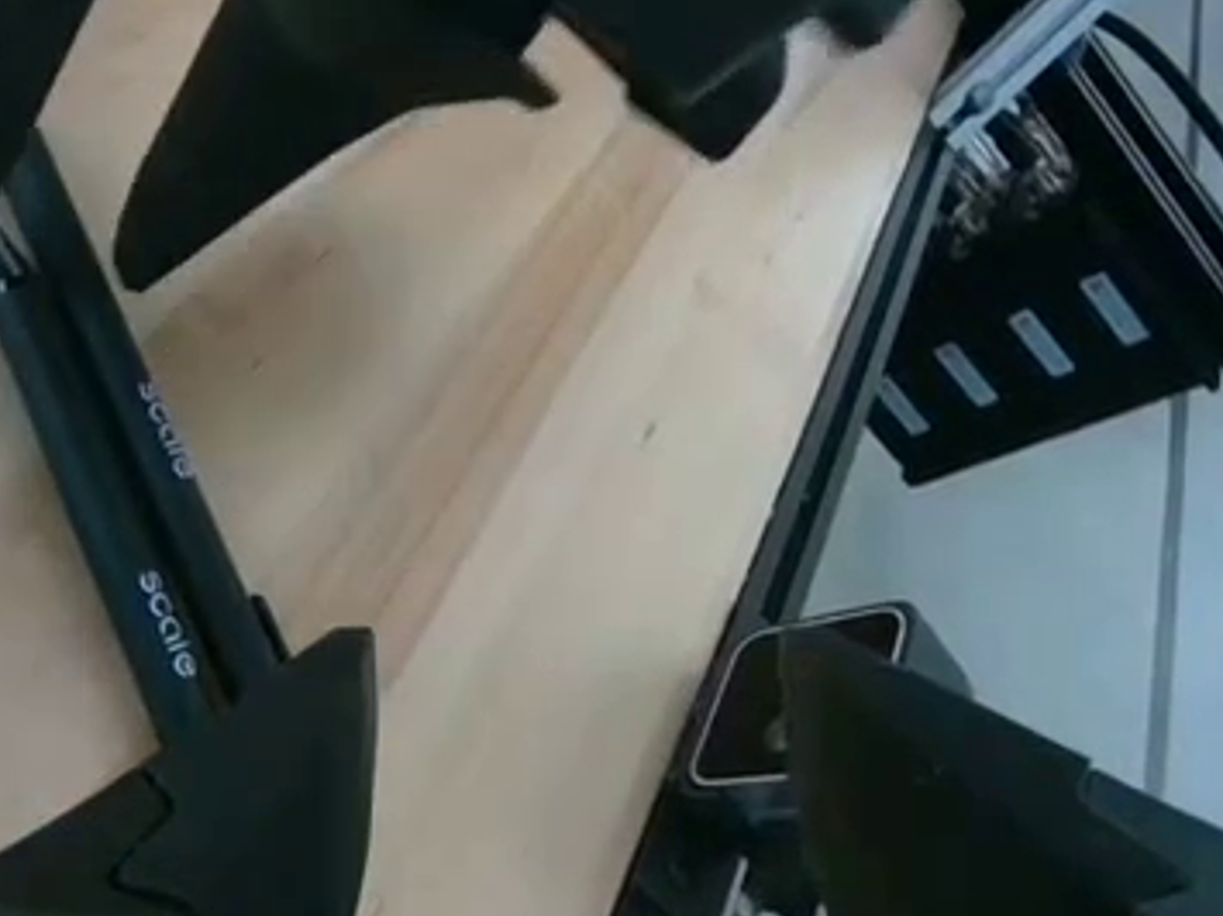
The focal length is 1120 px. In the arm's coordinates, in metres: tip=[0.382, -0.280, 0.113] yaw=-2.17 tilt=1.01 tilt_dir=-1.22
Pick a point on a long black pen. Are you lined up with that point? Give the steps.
Long black pen: at (136, 580)
Where the gripper would land, going straight down: (136, 785)
Error right in the image ≈ -0.007 m
Error up in the image ≈ 0.030 m
Image right, in the arm's axes = (cos(yaw), sin(yaw)) = (cos(-2.17), sin(-2.17)) = (-0.564, -0.826)
Image up, in the arm's axes = (-sin(yaw), cos(yaw)) = (0.826, -0.564)
Move = error right · image right + error up · image up = -0.007 · (-0.564, -0.826) + 0.030 · (0.826, -0.564) = (0.029, -0.011) m
Target = tip + move = (0.382, -0.280) + (0.029, -0.011) = (0.411, -0.291) m
Length of the move = √(0.029² + (-0.011)²) = 0.031 m
Lined up (within 0.02 m)? 0.031 ≥ 0.02, so no
